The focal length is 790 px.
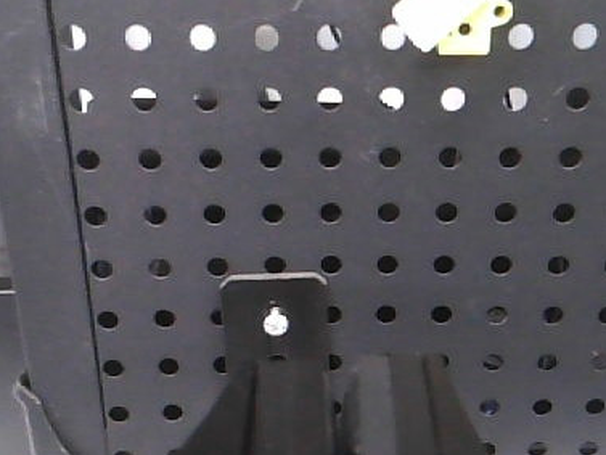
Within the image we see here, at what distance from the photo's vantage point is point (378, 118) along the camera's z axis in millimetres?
202

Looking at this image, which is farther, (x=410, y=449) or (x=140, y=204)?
(x=140, y=204)

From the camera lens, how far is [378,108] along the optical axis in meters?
0.201

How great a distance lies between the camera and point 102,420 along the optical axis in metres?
0.241

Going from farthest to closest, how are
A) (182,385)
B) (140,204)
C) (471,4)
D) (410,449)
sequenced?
(182,385), (140,204), (471,4), (410,449)

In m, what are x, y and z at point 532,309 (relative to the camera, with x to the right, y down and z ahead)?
(0.065, 0.023, 0.222)

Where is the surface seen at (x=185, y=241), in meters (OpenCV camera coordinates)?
(-0.032, 0.004, 0.218)

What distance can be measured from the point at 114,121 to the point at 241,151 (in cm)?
3.3

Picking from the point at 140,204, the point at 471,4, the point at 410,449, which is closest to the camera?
the point at 410,449

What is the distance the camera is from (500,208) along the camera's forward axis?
0.214 metres

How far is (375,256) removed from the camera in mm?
217

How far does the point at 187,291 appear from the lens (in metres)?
0.224

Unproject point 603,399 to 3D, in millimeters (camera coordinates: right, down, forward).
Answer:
(89, 51, 234)

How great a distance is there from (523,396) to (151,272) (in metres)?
0.114

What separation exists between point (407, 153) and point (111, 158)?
7.7 centimetres

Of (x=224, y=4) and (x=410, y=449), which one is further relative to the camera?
(x=224, y=4)

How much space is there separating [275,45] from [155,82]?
0.032m

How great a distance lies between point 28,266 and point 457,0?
13.4cm

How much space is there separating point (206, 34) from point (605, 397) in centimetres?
15.5

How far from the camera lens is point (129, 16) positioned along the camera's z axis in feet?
0.636

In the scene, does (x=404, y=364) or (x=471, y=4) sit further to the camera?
(x=471, y=4)

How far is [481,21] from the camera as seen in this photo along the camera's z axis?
0.604 ft

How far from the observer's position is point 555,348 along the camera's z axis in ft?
0.745
